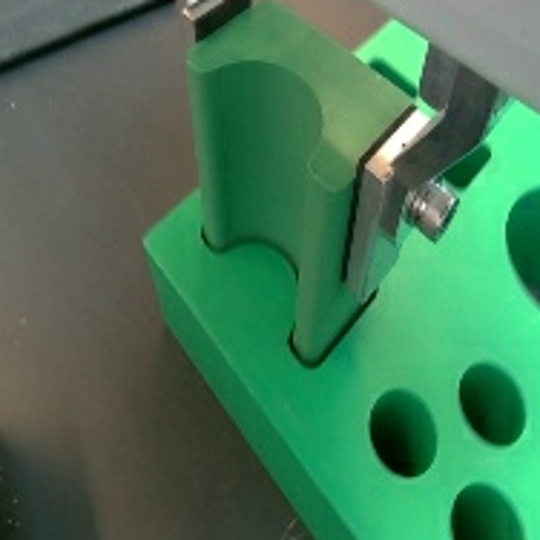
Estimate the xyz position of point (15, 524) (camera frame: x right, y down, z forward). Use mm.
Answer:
(-101, 76, 176)

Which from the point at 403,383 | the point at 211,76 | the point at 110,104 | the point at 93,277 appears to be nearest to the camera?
the point at 211,76

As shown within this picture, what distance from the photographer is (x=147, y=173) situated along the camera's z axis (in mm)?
251

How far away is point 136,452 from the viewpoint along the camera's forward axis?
0.188 metres

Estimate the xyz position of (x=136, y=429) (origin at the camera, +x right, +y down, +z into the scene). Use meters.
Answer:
(-0.057, 0.052, 0.192)

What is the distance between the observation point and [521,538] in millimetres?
132

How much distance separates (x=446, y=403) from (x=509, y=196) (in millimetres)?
76

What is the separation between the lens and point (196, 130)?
0.477ft

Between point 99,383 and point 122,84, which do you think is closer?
point 99,383

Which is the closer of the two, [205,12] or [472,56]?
[472,56]

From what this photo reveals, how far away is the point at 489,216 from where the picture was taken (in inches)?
7.17

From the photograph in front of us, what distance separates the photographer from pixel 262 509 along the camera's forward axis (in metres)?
0.179

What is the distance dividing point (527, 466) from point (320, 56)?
0.115 metres

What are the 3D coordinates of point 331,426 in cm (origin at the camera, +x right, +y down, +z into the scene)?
(2.0, 3.8, 14.6)

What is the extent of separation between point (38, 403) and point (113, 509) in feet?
0.168

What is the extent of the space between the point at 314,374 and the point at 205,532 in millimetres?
69

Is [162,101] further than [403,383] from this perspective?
Yes

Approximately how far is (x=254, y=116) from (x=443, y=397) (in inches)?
3.72

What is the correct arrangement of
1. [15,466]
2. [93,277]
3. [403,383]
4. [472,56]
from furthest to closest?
[93,277] → [15,466] → [403,383] → [472,56]

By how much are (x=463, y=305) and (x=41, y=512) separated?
176 mm

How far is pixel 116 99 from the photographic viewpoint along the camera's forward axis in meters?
0.276

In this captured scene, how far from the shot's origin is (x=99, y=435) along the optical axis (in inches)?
7.51

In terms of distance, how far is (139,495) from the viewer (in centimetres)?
18.1
